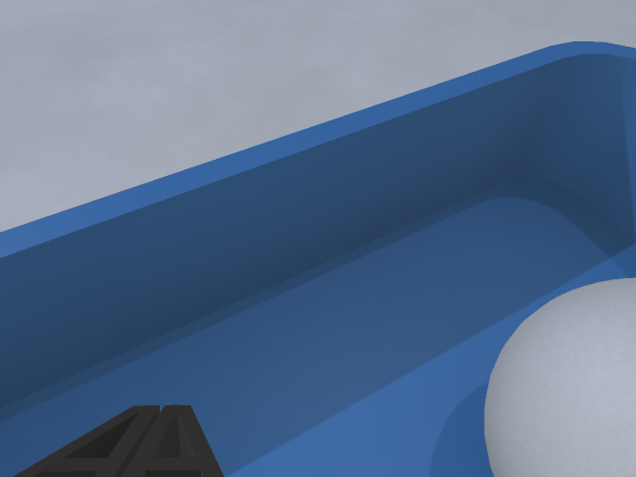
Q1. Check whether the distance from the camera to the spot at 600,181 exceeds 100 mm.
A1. Yes

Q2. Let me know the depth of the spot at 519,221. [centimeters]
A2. 14.2

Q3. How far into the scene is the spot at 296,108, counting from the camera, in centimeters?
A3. 17.3

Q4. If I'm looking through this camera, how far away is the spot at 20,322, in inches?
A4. 3.6

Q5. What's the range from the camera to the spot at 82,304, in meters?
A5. 0.096

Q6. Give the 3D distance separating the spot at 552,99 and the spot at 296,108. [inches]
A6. 3.3

